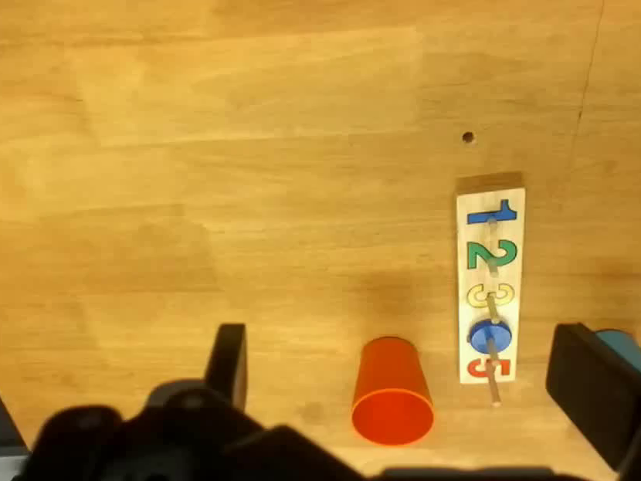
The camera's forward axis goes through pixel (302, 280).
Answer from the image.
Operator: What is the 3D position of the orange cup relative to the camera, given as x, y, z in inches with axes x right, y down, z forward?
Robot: (3.5, 4.8, 21.9)
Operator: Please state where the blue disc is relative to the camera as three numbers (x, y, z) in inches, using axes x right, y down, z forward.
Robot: (6.7, 1.8, 20.8)
